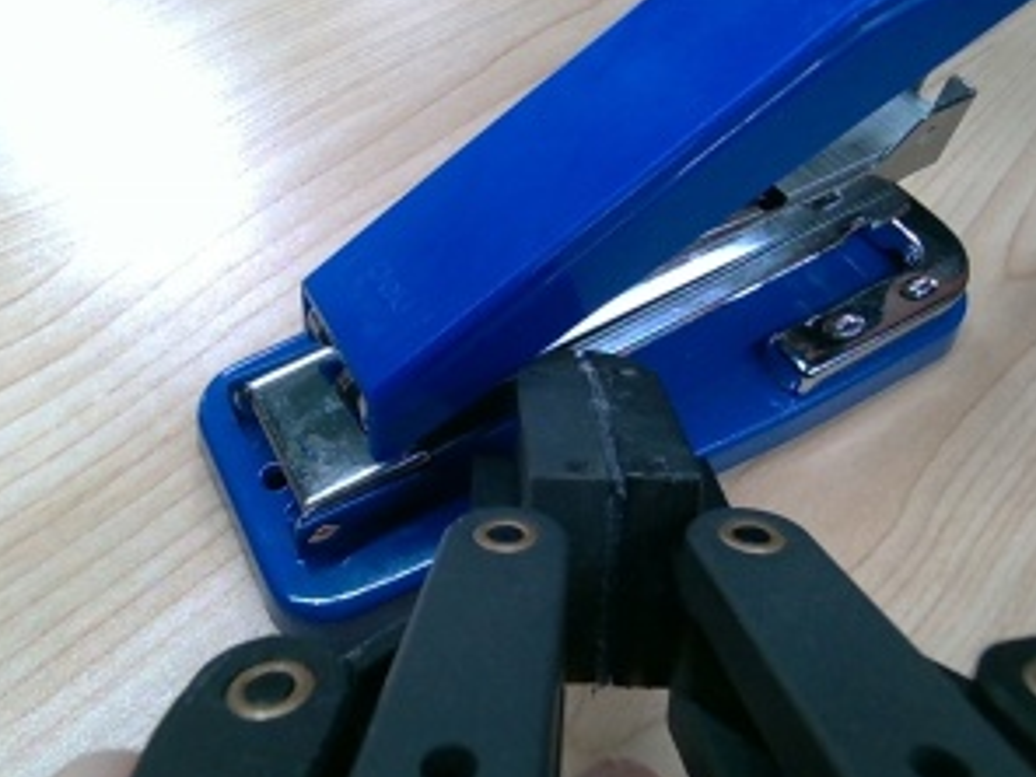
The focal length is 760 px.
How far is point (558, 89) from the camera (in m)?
0.087
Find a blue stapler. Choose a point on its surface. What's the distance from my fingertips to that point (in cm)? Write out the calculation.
Where the fingertips would meet: pixel (572, 419), depth ~ 11.2 cm
Blue stapler: pixel (670, 222), depth ~ 8.2 cm
Forward = object depth - fingertip depth = 8.2 - 11.2 = -3.0 cm
Right of the fingertips ~ 0.8 cm
Down from the fingertips ~ -2.2 cm
Straight-line distance = sqrt(forward**2 + right**2 + down**2) = sqrt((-3.0)**2 + 0.8**2 + (-2.2)**2) = 3.8 cm
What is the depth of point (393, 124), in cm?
17.6
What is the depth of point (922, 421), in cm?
13.3
